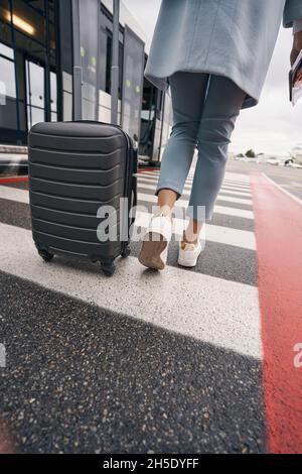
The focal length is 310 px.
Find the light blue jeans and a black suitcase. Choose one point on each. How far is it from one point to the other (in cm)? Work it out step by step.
Light blue jeans: at (201, 133), depth ≈ 118.1 cm
Black suitcase: at (81, 190), depth ≈ 105.2 cm
Offset across the image ≈ 49.6 cm
Depth offset = 118.1 − 105.2 = 12.9 cm
Straight-line distance = √(offset across the image² + depth offset²) = √(49.6² + 12.9²) = 51.3 cm
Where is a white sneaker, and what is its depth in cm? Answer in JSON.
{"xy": [157, 241], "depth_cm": 107.5}
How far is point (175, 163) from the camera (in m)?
1.214
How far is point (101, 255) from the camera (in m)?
1.101
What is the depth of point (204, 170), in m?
1.213
